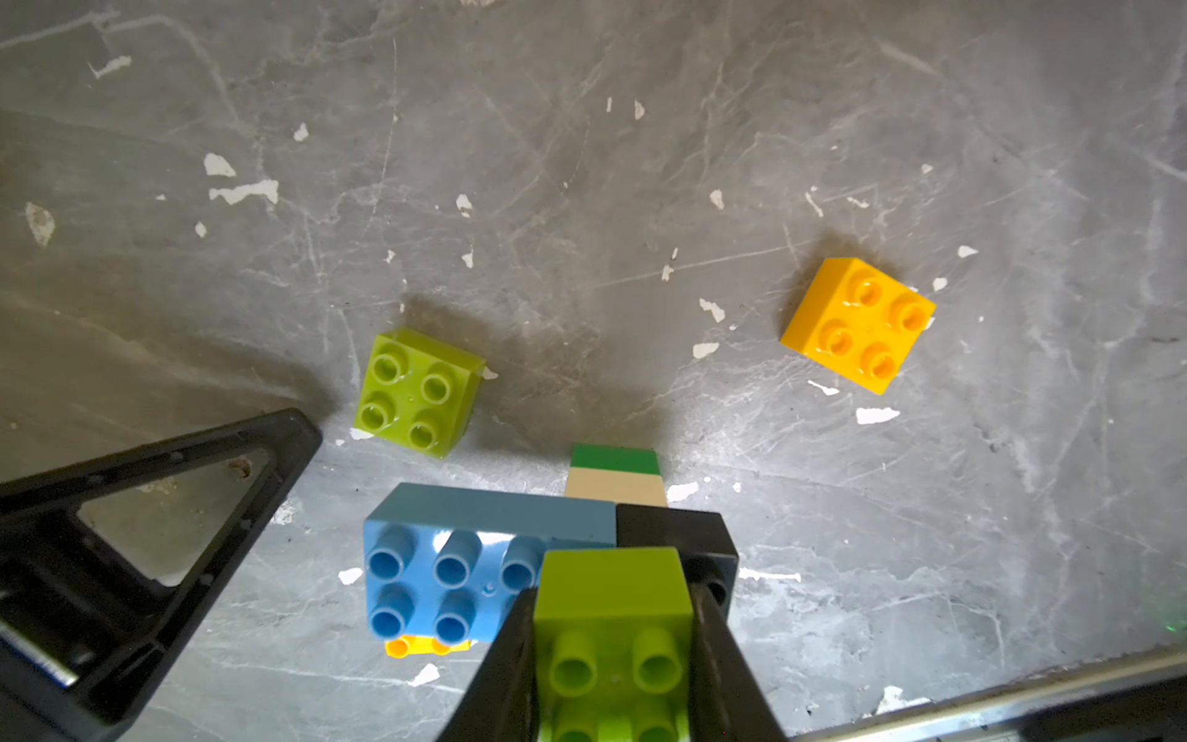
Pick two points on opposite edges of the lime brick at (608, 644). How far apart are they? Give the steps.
Actual span ~ 2.8 cm
Edges: (536, 644), (690, 644)
Span in pixels = 690 - 536 = 154 px
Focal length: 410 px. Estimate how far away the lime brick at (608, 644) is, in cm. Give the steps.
Depth = focal length * actual span / span in pixels = 410 * 2.8 / 154 = 7.5 cm
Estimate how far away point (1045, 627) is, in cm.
18.3
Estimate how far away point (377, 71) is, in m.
0.135
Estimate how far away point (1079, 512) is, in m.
0.172
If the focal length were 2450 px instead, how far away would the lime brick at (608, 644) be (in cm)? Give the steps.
Depth = focal length * actual span / span in pixels = 2450 * 2.8 / 154 = 44.5 cm
